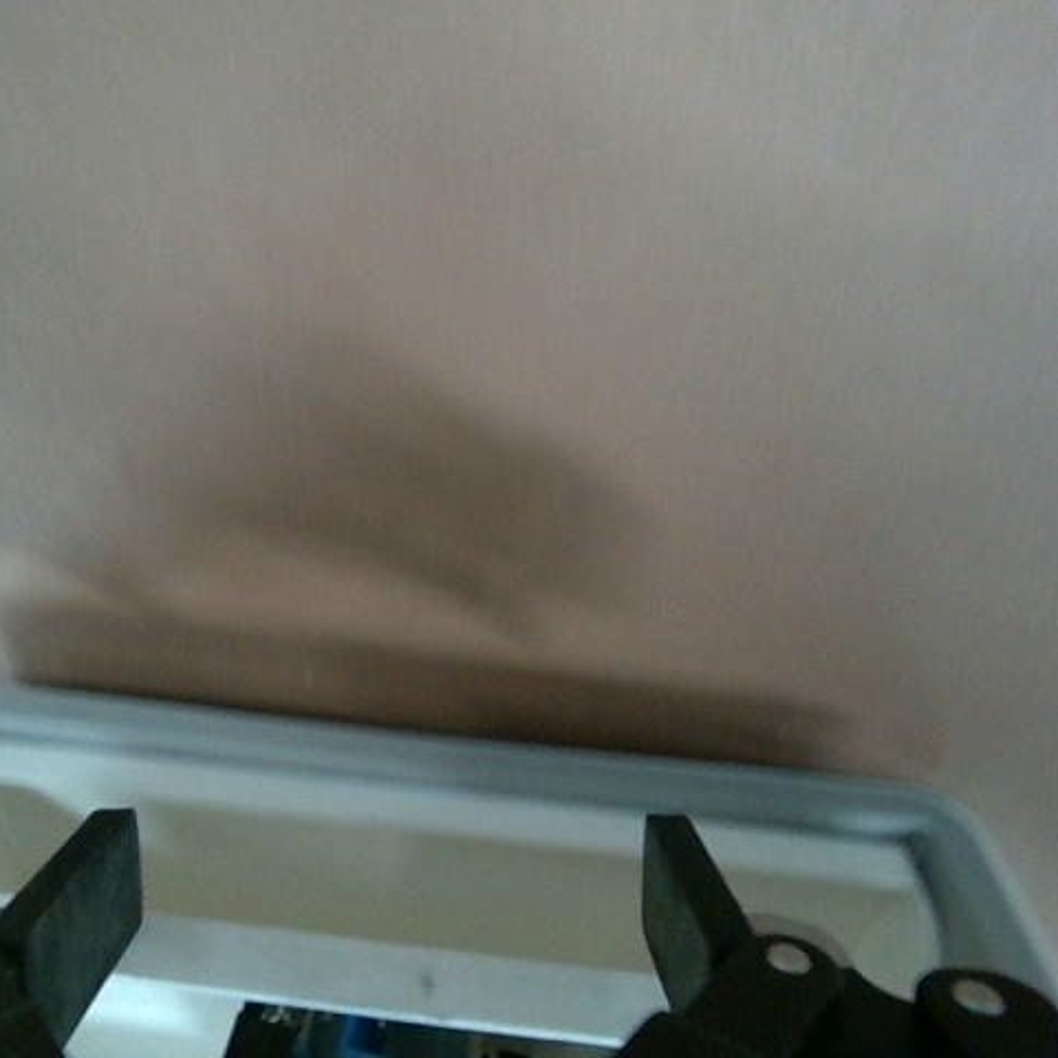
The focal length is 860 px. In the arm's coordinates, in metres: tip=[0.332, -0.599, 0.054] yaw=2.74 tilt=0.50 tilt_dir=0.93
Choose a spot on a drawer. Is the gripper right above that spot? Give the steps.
Drawer: pixel (439, 761)
Spot straight below the gripper: (391, 861)
Error right in the image ≈ 0.003 m
Error up in the image ≈ -0.025 m, ignoring height (the point only appears above the landing spot because of the viewpoint)
Image right, in the arm's axes = (cos(yaw), sin(yaw)) = (cos(2.74), sin(2.74)) = (-0.920, 0.391)
Image up, in the arm's axes = (-sin(yaw), cos(yaw)) = (-0.391, -0.920)
Move = error right * image right + error up * image up = 0.003 * (-0.920, 0.391) + (-0.025) * (-0.391, -0.920) = (0.007, 0.024) m
Target = tip + move = (0.332, -0.599) + (0.007, 0.024) = (0.339, -0.575) m
Length of the move = sqrt(0.007^2 + 0.024^2) = 0.025 m
Lined up (within 0.02 m)? 0.025 >= 0.02, so no
